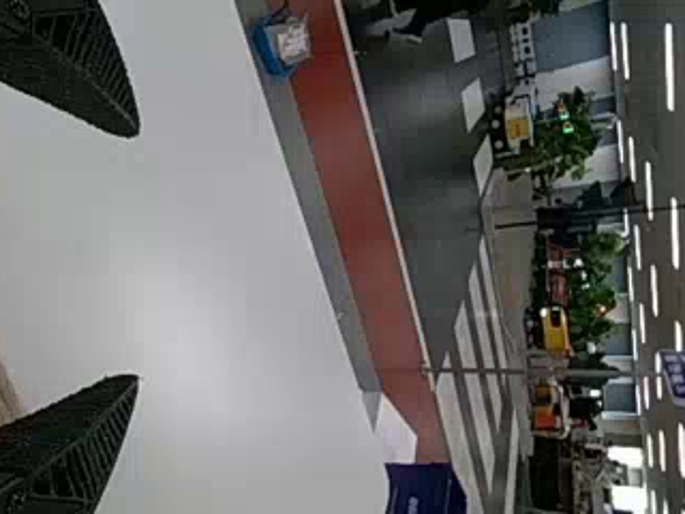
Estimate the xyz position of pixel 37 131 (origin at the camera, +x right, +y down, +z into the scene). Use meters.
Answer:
(-0.208, -0.085, 0.304)

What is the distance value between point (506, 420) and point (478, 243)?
8.523 ft

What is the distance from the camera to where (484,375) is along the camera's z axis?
5.442 metres

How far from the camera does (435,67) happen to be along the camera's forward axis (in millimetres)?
4993

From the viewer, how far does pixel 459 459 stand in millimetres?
4439

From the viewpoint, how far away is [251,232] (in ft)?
1.659

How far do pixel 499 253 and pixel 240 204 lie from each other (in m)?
7.182

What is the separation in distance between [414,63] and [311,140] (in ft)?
7.422

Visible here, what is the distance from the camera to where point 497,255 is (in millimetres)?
7012

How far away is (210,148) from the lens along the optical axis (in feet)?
1.506

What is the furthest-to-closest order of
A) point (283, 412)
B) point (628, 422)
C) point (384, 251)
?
point (628, 422)
point (384, 251)
point (283, 412)

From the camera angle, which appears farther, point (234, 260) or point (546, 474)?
point (546, 474)

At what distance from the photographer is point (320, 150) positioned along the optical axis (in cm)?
260.7

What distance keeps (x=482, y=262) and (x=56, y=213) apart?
616.2 cm

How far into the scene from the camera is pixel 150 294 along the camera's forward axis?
378 mm

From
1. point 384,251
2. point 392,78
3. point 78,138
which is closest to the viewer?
point 78,138

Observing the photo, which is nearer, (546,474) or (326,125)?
(326,125)

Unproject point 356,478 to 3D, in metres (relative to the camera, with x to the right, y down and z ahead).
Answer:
(0.020, 0.322, 0.673)

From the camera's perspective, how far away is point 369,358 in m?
2.756

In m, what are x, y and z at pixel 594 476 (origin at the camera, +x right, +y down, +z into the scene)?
(4.818, 4.216, 9.037)

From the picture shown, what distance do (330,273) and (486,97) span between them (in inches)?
266.04

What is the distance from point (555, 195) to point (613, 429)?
4941mm

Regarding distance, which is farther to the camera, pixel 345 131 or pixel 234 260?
pixel 345 131
